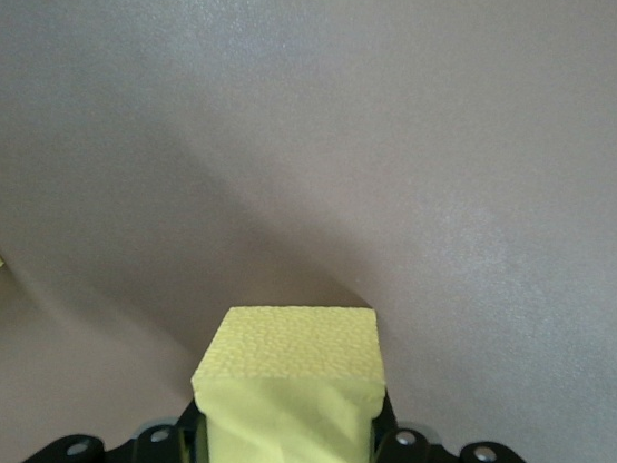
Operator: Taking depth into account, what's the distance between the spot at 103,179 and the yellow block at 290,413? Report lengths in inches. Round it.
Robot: roughly 5 inches
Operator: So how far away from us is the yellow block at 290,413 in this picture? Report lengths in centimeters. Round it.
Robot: roughly 12 centimeters
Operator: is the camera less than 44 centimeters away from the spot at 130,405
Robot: yes
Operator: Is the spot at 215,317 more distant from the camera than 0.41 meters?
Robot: no
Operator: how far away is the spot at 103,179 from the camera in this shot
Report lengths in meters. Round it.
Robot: roughly 0.18 meters
